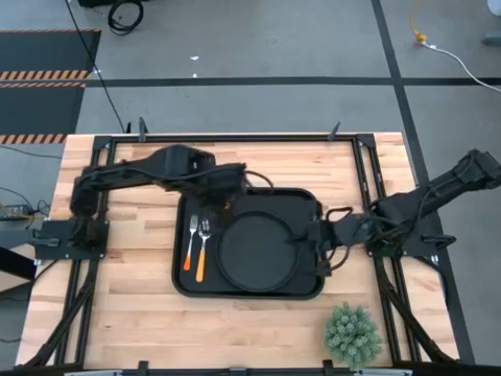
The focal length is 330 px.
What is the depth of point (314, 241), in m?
0.726
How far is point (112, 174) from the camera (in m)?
0.616
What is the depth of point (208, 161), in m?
0.621
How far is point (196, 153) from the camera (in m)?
0.616
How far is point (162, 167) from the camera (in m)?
0.577
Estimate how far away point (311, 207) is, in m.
0.796
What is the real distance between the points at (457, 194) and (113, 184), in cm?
77.6
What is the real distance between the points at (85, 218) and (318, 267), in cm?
56.1
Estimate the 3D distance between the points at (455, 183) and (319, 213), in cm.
28.7
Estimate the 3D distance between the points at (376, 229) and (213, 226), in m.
0.341
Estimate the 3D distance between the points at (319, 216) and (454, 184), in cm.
28.6
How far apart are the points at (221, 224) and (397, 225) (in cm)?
36.4
